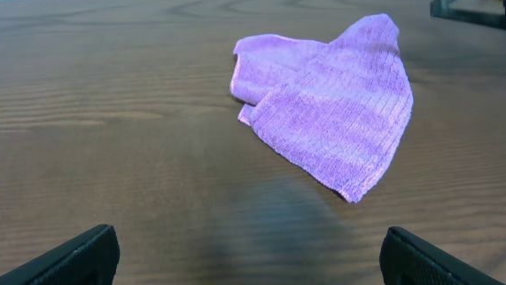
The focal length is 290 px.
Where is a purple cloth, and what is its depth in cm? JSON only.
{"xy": [326, 91], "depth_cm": 33.2}
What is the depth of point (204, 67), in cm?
36.7
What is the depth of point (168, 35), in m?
0.421
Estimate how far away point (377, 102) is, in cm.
31.8
